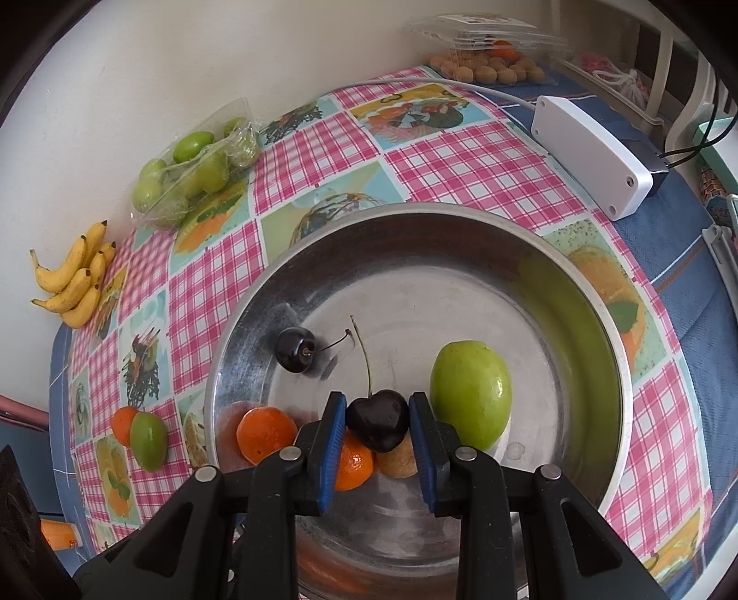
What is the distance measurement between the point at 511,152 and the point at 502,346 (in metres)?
0.165

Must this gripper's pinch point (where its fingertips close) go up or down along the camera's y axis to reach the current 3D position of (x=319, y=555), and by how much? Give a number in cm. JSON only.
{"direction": "down", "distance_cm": 9.7}

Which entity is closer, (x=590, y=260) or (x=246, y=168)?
(x=590, y=260)

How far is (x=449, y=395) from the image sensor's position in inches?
4.67

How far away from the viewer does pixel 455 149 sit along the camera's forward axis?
0.648 ft

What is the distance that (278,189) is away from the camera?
0.752 feet

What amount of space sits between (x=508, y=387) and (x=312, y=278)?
0.415ft

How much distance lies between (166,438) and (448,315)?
0.241 metres

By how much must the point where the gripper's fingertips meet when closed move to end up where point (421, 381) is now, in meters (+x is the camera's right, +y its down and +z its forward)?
(0.025, -0.006, 0.024)

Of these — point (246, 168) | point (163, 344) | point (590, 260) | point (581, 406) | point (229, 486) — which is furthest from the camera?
point (246, 168)

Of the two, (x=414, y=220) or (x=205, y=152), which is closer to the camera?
(x=414, y=220)

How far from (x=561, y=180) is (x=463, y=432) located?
7.94 inches

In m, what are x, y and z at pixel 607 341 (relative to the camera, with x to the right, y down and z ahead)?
(0.112, 0.008, 0.102)

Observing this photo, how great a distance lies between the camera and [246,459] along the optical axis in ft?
0.486

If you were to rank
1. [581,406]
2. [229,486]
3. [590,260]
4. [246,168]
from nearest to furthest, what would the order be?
[229,486]
[581,406]
[590,260]
[246,168]

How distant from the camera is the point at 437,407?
0.413 feet

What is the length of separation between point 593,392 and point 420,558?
130 millimetres

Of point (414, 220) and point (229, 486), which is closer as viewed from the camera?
point (229, 486)

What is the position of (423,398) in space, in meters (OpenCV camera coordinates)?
(0.020, 0.030, 0.112)

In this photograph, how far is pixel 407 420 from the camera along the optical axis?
0.119m

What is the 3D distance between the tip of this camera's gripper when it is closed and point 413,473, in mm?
39

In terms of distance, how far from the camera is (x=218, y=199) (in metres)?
0.259

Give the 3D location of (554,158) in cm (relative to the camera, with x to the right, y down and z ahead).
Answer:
(15.2, -14.1, 17.3)

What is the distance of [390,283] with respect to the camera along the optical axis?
17.2cm

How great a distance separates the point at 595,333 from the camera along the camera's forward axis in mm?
109

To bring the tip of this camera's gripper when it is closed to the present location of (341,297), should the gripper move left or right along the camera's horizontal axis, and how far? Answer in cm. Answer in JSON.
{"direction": "left", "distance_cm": 2.2}

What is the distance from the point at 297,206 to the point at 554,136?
0.228 m
